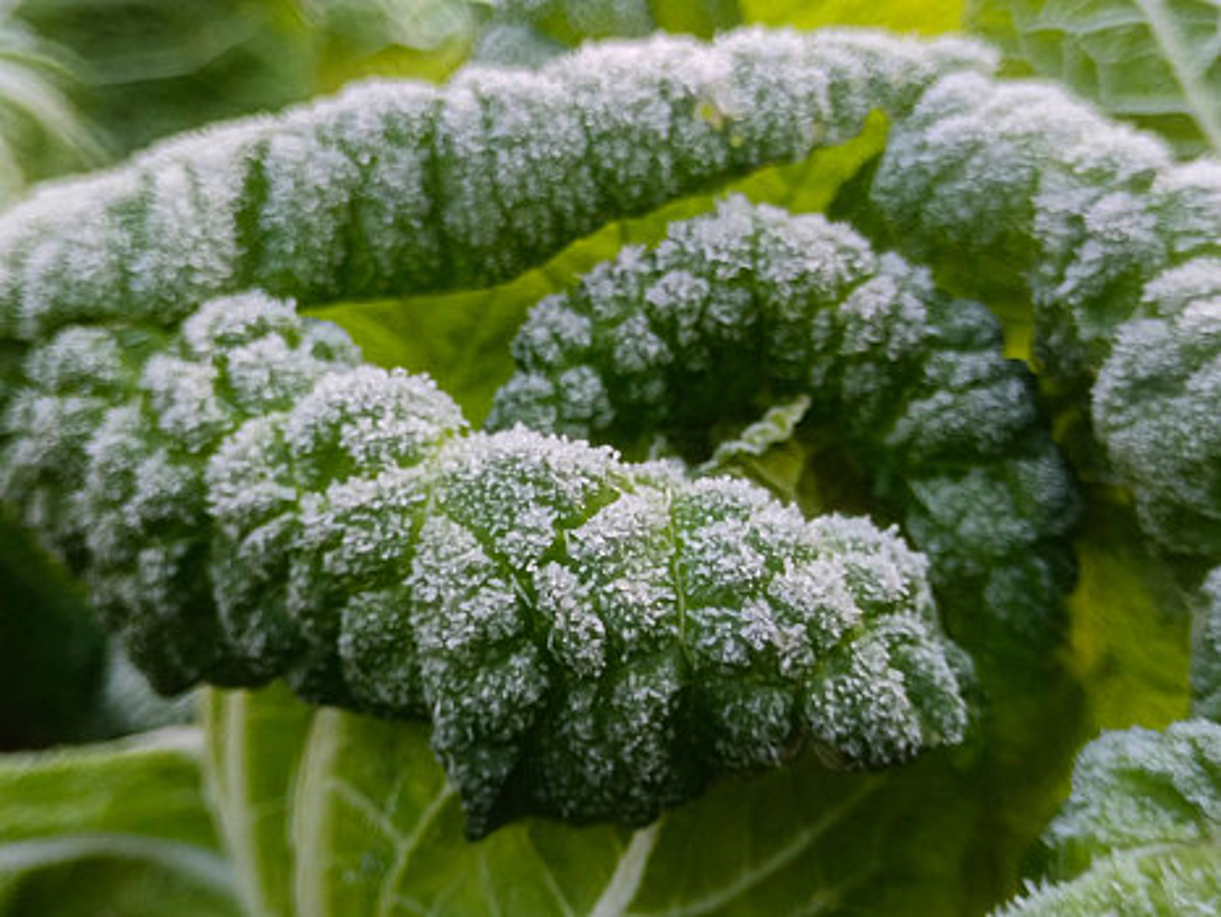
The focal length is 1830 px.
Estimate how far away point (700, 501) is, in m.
0.208
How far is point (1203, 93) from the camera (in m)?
0.293
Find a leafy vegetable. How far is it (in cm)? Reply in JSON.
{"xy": [491, 580], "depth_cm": 19.9}
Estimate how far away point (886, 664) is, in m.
0.204
